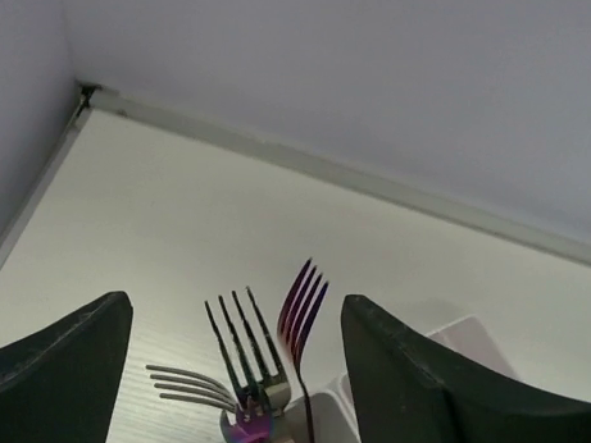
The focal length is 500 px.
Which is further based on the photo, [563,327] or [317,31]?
[563,327]

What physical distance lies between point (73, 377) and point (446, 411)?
0.073m

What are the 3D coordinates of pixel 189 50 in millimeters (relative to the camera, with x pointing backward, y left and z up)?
(-435, 93, 148)

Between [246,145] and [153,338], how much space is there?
21.0 centimetres

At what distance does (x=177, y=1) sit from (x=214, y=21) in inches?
1.27

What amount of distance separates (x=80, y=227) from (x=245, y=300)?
0.151 meters

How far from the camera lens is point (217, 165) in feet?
1.531

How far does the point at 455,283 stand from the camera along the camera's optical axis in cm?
45.6

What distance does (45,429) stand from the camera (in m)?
0.085

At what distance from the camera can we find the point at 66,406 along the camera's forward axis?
9.5cm

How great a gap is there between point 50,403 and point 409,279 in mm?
389

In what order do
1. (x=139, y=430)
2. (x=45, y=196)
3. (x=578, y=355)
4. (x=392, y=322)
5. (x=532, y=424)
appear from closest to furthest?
(x=532, y=424), (x=392, y=322), (x=139, y=430), (x=45, y=196), (x=578, y=355)

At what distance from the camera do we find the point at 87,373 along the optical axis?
0.350 ft

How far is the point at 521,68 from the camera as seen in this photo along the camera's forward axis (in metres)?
0.384

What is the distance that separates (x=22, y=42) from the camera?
386 mm

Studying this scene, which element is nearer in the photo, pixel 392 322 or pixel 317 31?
pixel 392 322

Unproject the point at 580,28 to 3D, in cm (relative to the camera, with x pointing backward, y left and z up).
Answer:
(-35.2, -18.8, 12.7)

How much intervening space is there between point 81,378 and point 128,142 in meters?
0.387

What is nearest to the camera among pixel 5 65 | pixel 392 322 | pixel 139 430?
pixel 392 322

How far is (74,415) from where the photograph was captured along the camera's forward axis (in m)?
0.100

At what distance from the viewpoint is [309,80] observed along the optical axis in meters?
0.434

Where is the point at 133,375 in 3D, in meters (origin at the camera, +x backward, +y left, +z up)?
(-0.353, 0.118, -0.113)

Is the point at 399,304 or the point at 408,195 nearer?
the point at 399,304
